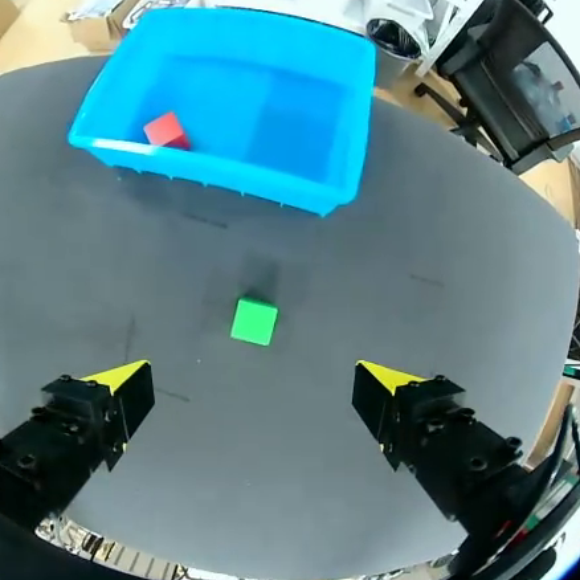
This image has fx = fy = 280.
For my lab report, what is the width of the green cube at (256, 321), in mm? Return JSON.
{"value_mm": 31}
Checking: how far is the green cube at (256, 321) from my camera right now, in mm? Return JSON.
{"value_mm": 205}
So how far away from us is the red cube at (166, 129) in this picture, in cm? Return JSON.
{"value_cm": 20.6}
